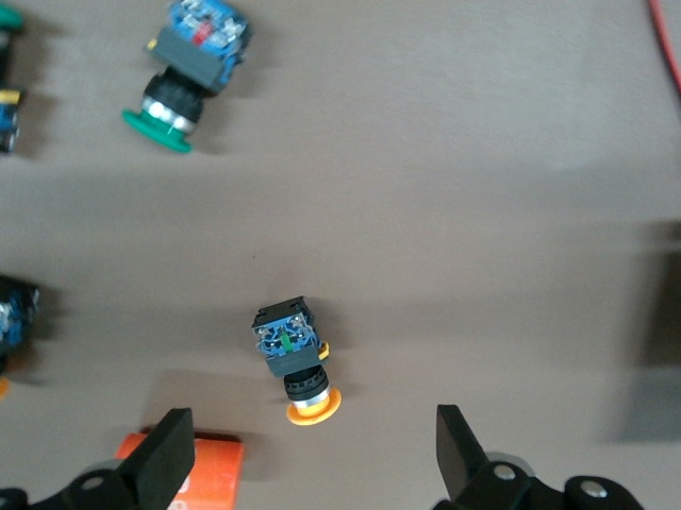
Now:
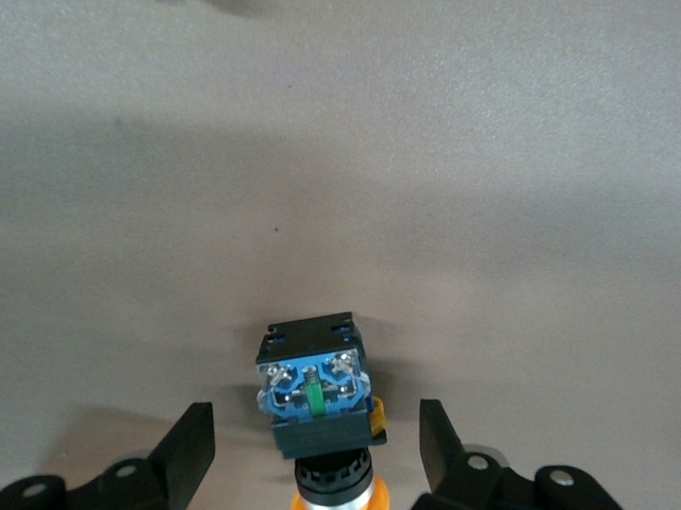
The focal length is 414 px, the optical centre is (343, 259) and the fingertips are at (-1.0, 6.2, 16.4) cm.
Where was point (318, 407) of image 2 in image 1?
[288, 346]
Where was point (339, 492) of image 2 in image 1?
[307, 392]
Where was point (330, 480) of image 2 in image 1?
[301, 386]
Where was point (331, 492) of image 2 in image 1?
[303, 392]
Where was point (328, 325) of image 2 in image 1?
[289, 304]
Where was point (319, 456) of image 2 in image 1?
[294, 373]
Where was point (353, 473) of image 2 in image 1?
[314, 381]
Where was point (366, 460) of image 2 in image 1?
[322, 374]
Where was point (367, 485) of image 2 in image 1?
[325, 387]
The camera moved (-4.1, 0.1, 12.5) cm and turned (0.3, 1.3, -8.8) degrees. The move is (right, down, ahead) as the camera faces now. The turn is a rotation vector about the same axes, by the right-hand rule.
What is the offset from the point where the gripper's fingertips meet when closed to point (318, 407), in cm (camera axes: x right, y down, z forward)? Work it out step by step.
Same point in image 1: (288, 346)
Lens distortion: small
Corrected for the turn = (288, 346) rotated by (-0.3, -1.3, 8.8) degrees = (265, 338)
Parallax in y = 338 - 407 = -69 px
Pixels from centre = 338 - 259 = 79 px
Depth = (focal length * move down - pixels from centre * move ahead) / parallax = (414 * 0.1 - 79 * 12.5) / (-69) = (41.4 - 987.5) / (-69) = -946.1 / (-69) = 13.7 cm
Right of the camera = (x - centre x) * depth / focal length = (318 - 343) * 13.7 / 414 = -0.8 cm
Down from the camera = (y - centre y) * depth / focal length = (407 - 259) * 13.7 / 414 = 4.9 cm
From the fingertips = (right, down, depth) - fingertips = (-0.8, 4.9, 13.7) - (-1.0, 6.2, 16.4) = (0.2, -1.3, -2.7) cm
If I closed now, would that point be between the fingertips? maybe
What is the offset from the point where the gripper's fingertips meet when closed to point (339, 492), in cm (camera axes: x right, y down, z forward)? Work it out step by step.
Same point in image 1: (307, 392)
Lens distortion: small
Corrected for the turn = (307, 392) rotated by (-0.3, -1.3, 8.8) degrees = (277, 387)
Parallax in y = 387 - 492 = -105 px
Pixels from centre = 387 - 259 = 128 px
Depth = (focal length * move down - pixels from centre * move ahead) / parallax = (414 * 0.1 - 128 * 12.5) / (-105) = (41.4 - 1600) / (-105) = -1558.6 / (-105) = 14.8 cm
Right of the camera = (x - centre x) * depth / focal length = (339 - 343) * 14.8 / 414 = -0.1 cm
Down from the camera = (y - centre y) * depth / focal length = (492 - 259) * 14.8 / 414 = 8.3 cm
From the fingertips = (right, down, depth) - fingertips = (-0.1, 8.3, 14.8) - (-1.0, 6.2, 16.4) = (0.9, 2.1, -1.6) cm
If I closed now, would that point be between the fingertips? no
